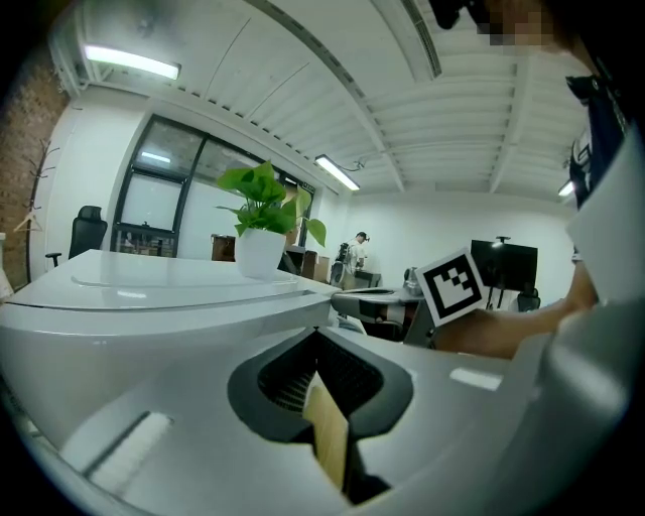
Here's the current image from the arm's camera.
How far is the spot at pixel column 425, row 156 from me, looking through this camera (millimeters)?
Estimated at 1889 mm.
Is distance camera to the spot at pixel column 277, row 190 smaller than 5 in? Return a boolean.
False
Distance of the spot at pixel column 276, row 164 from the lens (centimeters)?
Roughly 266.5 cm.
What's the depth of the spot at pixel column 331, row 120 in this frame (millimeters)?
1686 mm, roughly.
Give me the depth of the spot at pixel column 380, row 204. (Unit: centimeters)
Approximately 318.0 cm.
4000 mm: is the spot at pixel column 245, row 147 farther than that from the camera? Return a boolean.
False
